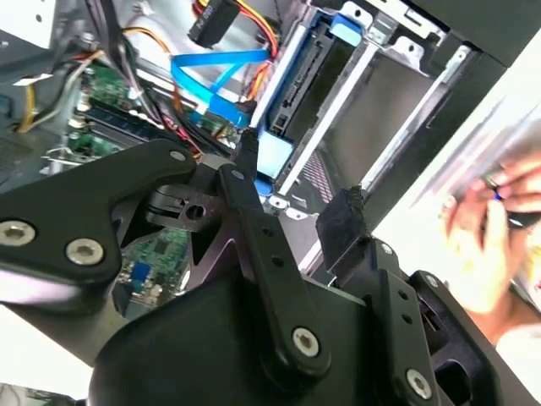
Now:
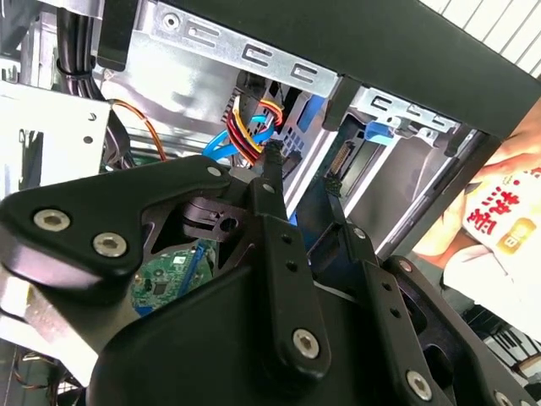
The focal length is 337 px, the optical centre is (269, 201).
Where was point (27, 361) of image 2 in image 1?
hidden
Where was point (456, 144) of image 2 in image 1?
[442, 60]
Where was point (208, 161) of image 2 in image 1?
on the gripper
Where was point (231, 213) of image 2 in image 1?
moved
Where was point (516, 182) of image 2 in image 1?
out of view
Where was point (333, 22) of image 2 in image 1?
out of view
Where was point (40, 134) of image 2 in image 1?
out of view
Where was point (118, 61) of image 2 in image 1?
out of view
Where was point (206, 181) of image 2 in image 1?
on the gripper
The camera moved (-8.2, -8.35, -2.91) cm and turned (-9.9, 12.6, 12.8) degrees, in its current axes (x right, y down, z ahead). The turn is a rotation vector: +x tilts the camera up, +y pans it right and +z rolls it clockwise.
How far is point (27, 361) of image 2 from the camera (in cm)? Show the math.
Same point in image 1: hidden, so can't triangulate
Depth by eye ≈ 34.0 cm
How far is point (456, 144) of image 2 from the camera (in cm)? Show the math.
Same point in image 1: (442, 60)
Lens distortion: small
Corrected for the turn = (442, 60) rotated by (9.9, -12.6, -12.8) degrees = (328, -29)
Shift in y = -29 − 144 = -173 px
Pixels from centre = -29 − 201 = -230 px
Depth = (focal length × move down − pixels from centre × move ahead) / shift = (337 × (-8.35) − (-230) × (-2.91)) / (-173) = (-2813.95 − 669.3) / (-173) = -3483.25 / (-173) = 20.1 cm
